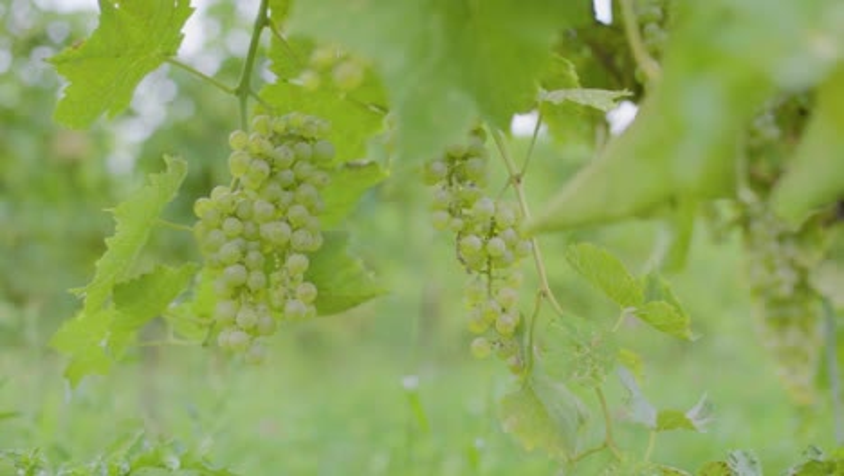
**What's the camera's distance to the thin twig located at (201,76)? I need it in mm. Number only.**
954

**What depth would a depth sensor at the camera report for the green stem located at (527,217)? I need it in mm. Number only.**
888

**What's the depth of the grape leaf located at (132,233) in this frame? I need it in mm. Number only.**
918

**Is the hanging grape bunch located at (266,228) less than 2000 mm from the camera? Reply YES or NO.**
YES

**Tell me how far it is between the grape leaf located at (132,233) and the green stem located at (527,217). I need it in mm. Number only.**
250

